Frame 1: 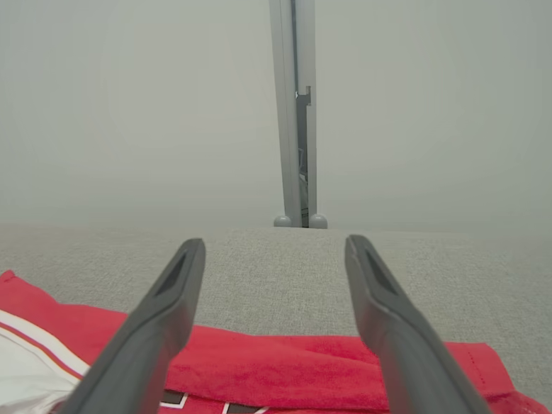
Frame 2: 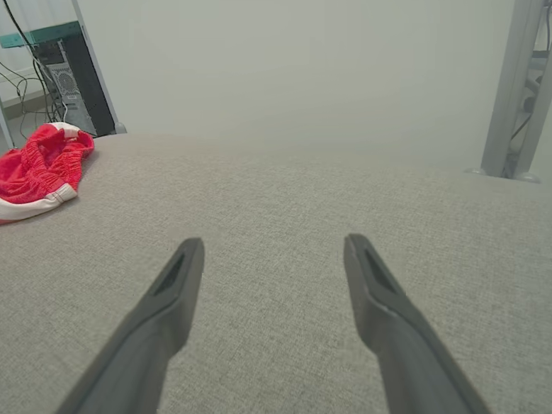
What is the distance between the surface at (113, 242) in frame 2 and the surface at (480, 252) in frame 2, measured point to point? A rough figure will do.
approx 10 inches

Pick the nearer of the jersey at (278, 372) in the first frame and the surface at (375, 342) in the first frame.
The surface at (375, 342) in the first frame is nearer.

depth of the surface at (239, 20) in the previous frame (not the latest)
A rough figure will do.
The surface at (239, 20) in the previous frame (not the latest) sits about 24 inches away.

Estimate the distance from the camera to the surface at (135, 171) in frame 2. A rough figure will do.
Depth: 15 inches.

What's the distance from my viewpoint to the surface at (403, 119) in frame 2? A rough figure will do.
I'd say 24 inches.

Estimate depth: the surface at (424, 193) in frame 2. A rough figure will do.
It's 11 inches away.

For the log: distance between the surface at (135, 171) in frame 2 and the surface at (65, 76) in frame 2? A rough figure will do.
~54 inches

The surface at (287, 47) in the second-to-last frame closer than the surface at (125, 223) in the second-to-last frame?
yes

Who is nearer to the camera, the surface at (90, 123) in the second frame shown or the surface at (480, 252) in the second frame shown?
The surface at (480, 252) in the second frame shown is the nearer one.

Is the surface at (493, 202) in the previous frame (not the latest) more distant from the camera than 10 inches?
yes

